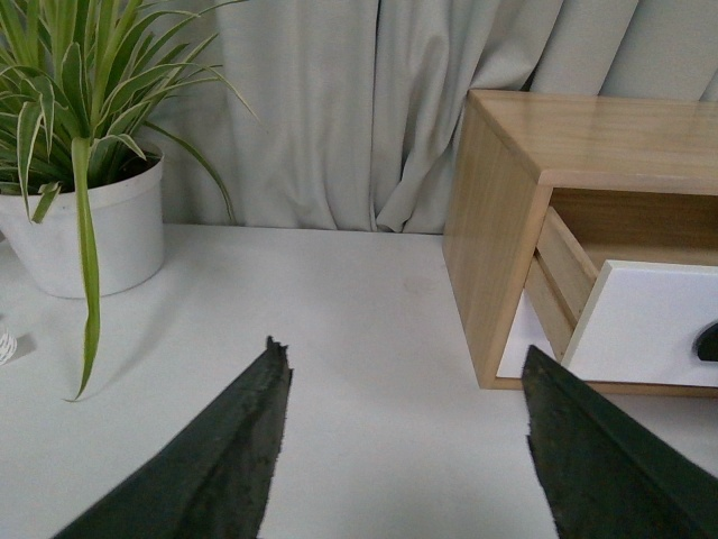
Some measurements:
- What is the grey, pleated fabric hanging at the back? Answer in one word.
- Curtain
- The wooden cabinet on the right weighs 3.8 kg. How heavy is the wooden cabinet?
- 3.8 kg
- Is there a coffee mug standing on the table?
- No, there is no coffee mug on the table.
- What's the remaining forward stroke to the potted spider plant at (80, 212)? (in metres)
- About 0.247 m.
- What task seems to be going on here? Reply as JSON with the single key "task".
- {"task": "opening or closing a drawer"}
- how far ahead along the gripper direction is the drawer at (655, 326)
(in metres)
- The drawer at (655, 326): 0.113 m.
